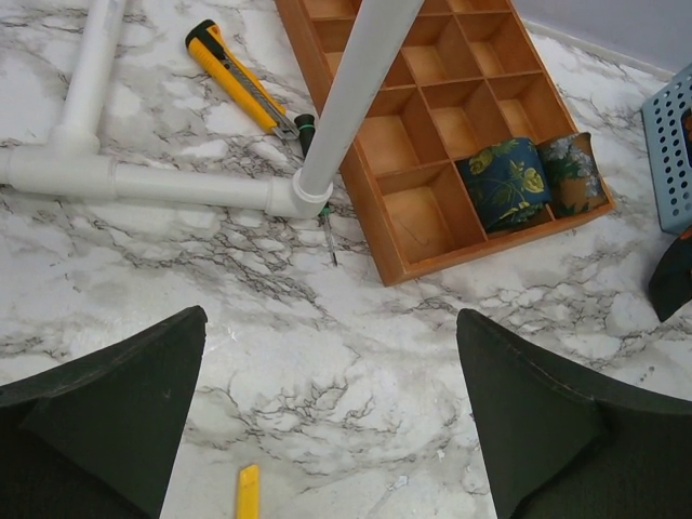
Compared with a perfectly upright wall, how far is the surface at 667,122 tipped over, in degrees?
9°.
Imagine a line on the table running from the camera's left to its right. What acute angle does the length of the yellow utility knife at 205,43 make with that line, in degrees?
49°.
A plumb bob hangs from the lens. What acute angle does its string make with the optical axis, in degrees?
24°.
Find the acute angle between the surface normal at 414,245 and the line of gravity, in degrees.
2°.
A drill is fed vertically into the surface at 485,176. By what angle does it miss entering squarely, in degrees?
64°.
